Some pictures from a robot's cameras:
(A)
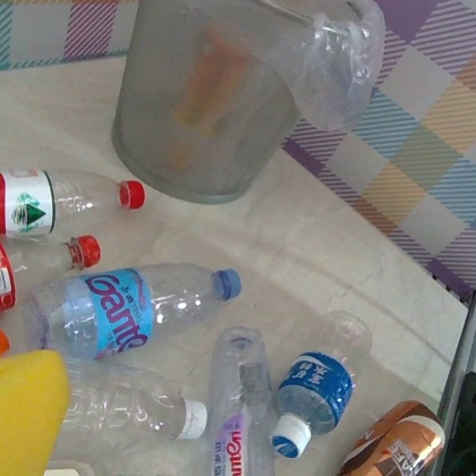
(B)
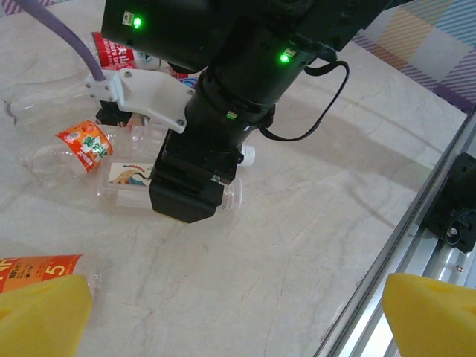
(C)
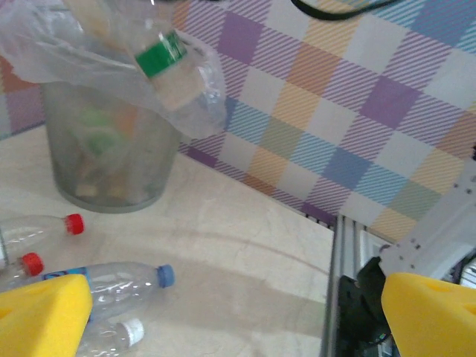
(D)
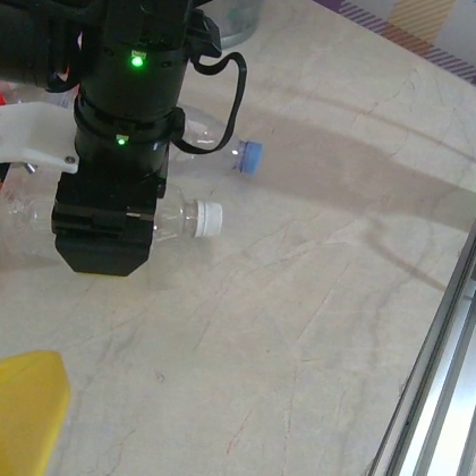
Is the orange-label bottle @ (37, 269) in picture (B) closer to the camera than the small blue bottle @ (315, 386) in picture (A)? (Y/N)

Y

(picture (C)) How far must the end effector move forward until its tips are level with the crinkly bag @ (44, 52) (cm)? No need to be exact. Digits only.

30

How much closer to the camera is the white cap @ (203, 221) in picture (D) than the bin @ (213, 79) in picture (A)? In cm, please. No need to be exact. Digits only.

9

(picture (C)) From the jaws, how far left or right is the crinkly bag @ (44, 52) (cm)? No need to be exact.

left by 22

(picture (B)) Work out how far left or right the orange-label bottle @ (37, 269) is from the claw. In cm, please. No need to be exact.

left by 17

